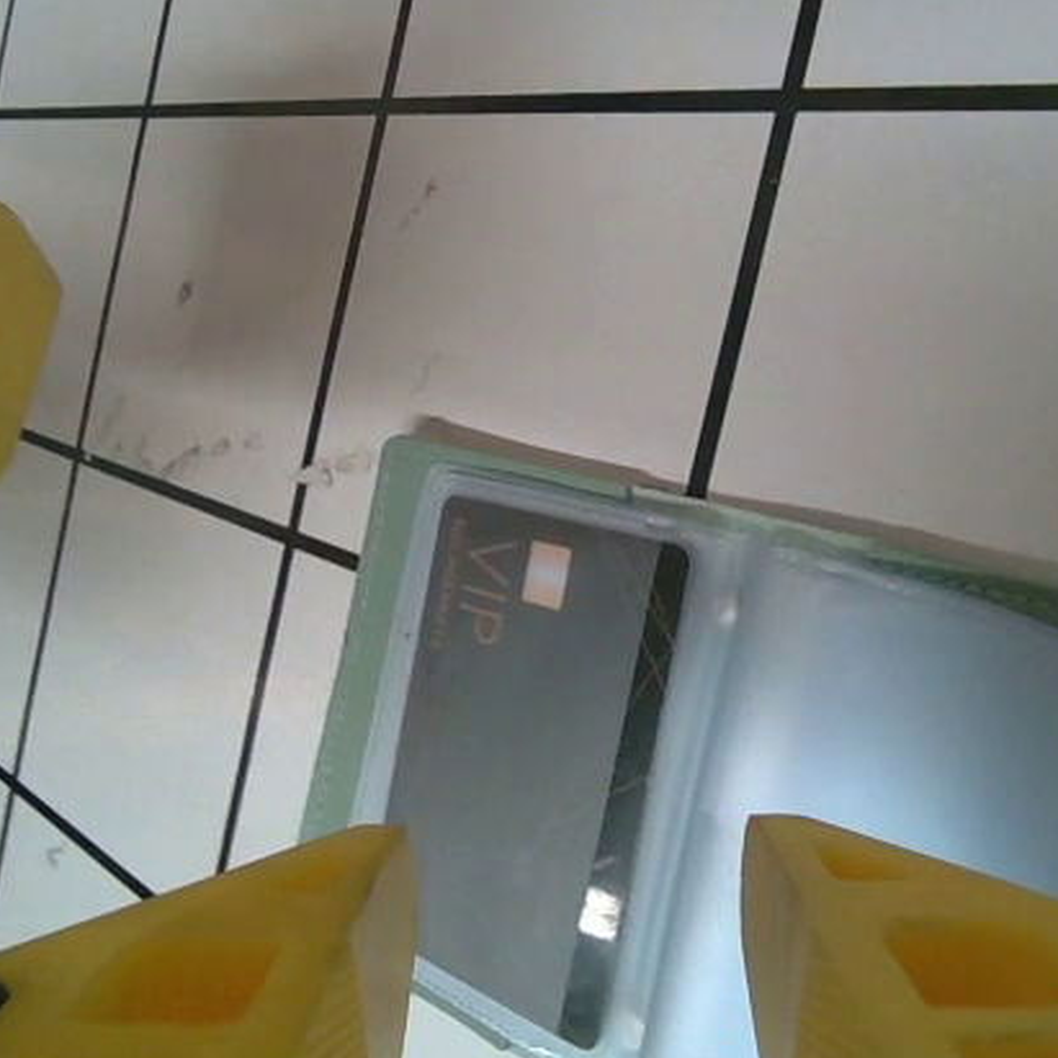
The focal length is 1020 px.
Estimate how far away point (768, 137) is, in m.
0.171
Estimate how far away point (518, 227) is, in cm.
20.2
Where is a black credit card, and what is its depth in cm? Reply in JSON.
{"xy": [549, 616], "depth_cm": 18.4}
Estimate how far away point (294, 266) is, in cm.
24.2
